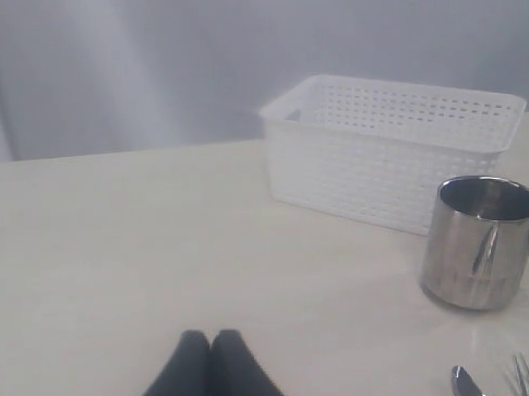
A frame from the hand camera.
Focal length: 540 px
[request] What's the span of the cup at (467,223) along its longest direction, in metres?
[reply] 0.097
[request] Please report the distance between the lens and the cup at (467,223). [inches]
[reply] 14.2
